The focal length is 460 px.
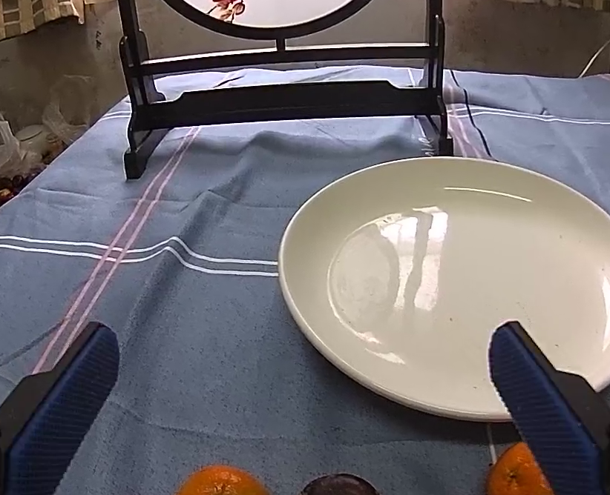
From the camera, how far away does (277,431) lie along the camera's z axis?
0.743 feet

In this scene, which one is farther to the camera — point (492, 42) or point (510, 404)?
point (492, 42)

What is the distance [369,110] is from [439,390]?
0.346 meters

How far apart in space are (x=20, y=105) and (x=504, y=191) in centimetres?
146.4

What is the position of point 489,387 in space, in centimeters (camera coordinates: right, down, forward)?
(10.1, 7.9, 23.0)

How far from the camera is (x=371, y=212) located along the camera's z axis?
1.183ft

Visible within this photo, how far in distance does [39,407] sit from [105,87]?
1.323 metres

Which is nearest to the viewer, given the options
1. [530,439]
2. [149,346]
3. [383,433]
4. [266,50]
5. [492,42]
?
[530,439]

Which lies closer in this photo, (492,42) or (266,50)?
(266,50)

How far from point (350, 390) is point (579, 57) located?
1196mm

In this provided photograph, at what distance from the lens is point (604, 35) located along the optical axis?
0.941 metres

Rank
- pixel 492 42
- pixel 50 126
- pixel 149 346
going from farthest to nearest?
1. pixel 50 126
2. pixel 492 42
3. pixel 149 346

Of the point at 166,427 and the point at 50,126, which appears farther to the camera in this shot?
the point at 50,126

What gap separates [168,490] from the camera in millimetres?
198

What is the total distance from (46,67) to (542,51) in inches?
56.88

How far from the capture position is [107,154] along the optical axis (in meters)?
0.499

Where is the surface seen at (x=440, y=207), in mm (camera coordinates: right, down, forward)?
(112, -32, 365)

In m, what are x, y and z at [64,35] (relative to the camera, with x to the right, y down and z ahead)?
(-0.713, -0.605, 1.099)

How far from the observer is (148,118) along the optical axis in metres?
0.500

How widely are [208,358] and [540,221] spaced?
27.3 cm

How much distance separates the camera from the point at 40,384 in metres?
0.080

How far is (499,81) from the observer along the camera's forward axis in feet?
2.059

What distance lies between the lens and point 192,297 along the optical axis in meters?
0.311
